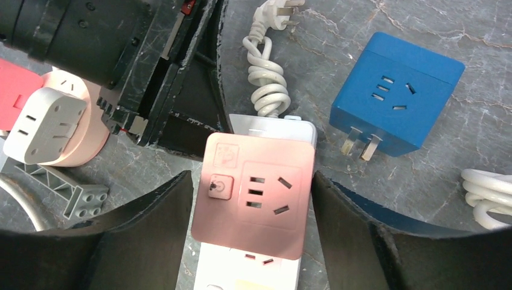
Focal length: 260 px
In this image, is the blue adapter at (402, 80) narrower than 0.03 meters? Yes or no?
no
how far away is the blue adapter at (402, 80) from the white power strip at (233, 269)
0.177 meters
